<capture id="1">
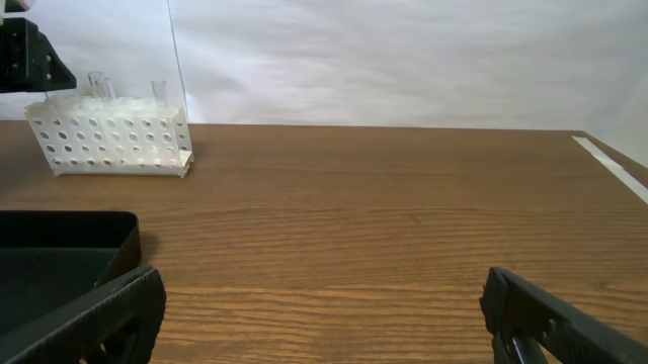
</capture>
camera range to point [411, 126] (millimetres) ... 636
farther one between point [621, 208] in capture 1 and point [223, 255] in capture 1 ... point [621, 208] in capture 1
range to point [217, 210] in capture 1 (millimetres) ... 398
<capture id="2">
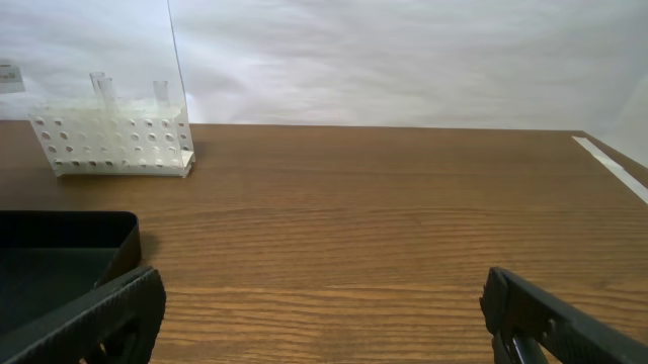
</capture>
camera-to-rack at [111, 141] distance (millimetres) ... 426
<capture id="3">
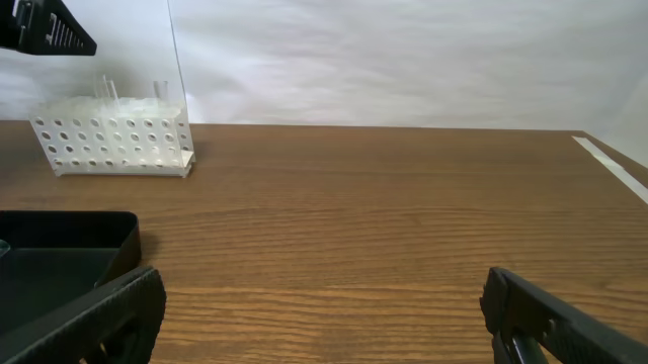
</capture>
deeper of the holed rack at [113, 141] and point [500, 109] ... point [500, 109]
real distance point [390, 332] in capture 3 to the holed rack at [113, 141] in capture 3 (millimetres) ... 402
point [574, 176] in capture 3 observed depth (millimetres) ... 502
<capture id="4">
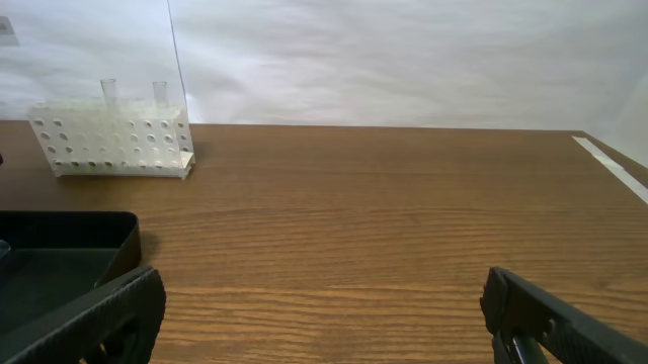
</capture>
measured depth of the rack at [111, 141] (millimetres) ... 426
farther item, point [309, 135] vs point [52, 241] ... point [309, 135]
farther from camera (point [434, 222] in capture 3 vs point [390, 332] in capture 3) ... point [434, 222] in capture 3
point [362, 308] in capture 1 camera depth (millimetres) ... 288
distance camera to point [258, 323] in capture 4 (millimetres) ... 273
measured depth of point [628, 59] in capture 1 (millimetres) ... 572
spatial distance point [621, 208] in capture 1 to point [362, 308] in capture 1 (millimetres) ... 394
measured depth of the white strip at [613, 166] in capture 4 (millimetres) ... 535
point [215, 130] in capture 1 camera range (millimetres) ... 594
